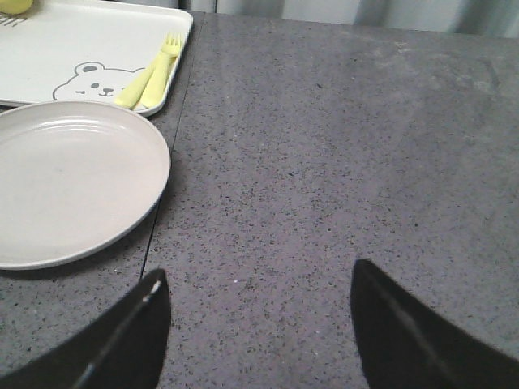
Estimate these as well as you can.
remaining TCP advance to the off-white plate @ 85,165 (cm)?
Approximately 26.9 cm.
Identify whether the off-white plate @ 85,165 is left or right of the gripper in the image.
It's left for the off-white plate @ 85,165.
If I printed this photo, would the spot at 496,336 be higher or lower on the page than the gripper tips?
In the photo, the spot at 496,336 appears lower than the gripper tips.
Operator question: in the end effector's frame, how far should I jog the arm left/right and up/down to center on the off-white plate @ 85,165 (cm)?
It's 17.0 cm left and 4.7 cm down in the gripper's frame.
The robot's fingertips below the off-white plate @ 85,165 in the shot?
Yes.
